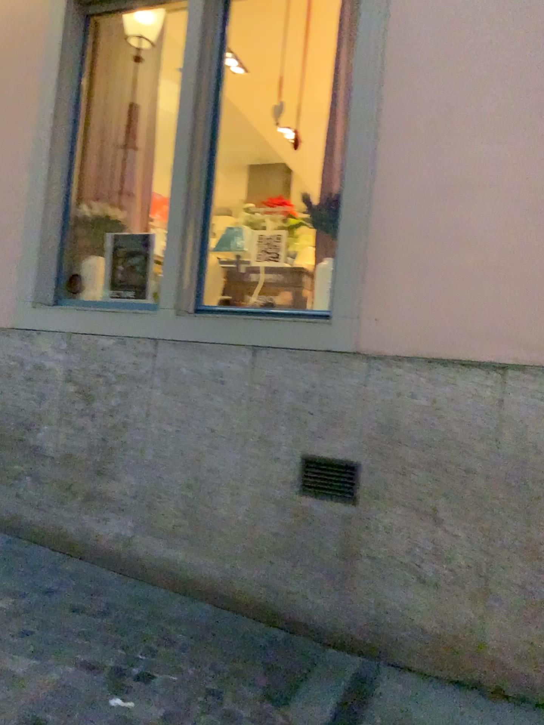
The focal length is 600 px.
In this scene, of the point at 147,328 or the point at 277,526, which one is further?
the point at 147,328

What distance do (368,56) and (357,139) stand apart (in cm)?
43

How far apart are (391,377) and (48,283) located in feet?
7.52

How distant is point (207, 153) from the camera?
356 centimetres

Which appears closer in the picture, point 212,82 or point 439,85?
point 439,85

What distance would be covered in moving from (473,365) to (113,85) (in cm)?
321

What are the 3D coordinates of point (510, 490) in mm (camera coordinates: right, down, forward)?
(1051, 595, 2633)

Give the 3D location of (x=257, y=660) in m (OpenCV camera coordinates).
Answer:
(-0.06, 1.33, 2.61)

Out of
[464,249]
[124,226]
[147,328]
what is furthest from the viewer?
[124,226]

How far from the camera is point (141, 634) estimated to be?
2668 millimetres

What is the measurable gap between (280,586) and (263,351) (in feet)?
3.89

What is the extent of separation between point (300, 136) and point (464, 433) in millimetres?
2162

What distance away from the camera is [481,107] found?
2826 mm

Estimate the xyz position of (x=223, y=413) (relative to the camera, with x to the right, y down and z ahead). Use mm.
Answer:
(-251, 314, 3191)

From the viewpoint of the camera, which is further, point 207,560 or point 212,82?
point 212,82

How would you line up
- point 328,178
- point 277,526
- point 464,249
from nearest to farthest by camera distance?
point 464,249 → point 277,526 → point 328,178

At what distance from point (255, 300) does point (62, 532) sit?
5.84 ft

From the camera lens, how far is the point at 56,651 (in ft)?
8.03

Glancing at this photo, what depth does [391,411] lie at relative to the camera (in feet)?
9.40

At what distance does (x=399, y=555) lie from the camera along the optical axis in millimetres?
2779

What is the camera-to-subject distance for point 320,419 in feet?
9.82

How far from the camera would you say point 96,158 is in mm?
4207

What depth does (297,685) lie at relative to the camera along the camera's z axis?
2.44 meters
